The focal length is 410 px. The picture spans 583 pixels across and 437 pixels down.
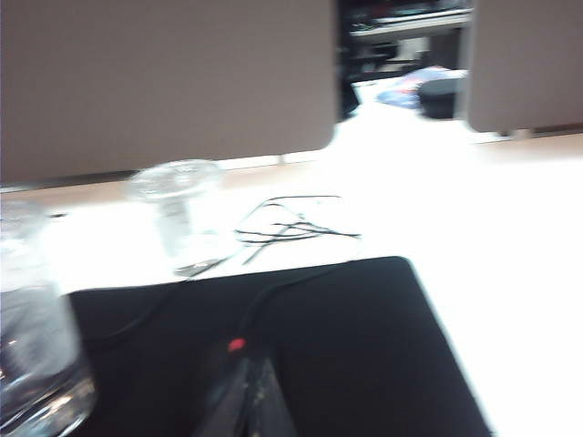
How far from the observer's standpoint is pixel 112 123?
680mm

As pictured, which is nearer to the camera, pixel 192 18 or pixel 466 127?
pixel 192 18

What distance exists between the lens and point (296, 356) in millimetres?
308

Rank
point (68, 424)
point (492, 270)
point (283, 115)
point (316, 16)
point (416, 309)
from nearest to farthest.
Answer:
point (68, 424), point (416, 309), point (492, 270), point (316, 16), point (283, 115)

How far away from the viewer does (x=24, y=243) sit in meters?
0.227

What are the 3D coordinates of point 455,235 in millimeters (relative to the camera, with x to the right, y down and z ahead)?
(170, 19, 443)

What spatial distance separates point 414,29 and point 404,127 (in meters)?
2.101

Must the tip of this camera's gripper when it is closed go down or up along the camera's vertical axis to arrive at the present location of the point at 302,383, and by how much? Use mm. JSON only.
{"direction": "down", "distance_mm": 77}

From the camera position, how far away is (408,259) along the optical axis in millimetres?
405

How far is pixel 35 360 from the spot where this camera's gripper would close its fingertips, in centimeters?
21.3

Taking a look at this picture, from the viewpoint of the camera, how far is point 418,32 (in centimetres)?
261.5

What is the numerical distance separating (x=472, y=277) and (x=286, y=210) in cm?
25.3

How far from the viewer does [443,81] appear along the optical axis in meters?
0.875

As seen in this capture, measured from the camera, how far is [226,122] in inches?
26.55

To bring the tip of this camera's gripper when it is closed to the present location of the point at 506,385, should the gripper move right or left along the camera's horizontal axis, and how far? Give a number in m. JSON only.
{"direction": "right", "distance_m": 0.145}

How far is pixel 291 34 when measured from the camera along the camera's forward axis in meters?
0.603

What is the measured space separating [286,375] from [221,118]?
0.479 m

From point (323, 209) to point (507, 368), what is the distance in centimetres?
29.8

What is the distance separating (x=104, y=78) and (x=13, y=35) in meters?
0.139

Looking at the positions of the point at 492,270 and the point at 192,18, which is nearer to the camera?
the point at 492,270

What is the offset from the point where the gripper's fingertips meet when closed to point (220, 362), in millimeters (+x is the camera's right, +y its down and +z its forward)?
(-43, 63, 189)

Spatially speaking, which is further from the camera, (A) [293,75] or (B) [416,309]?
(A) [293,75]

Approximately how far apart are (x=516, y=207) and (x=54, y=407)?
0.482 meters

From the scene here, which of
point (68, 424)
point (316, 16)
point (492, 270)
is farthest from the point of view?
point (316, 16)

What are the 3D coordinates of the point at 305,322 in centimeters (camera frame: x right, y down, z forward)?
(0.7, 8.7, 34.0)

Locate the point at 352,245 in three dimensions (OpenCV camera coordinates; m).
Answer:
(0.061, 0.031, 0.450)

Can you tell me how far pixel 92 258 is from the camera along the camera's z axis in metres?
0.498
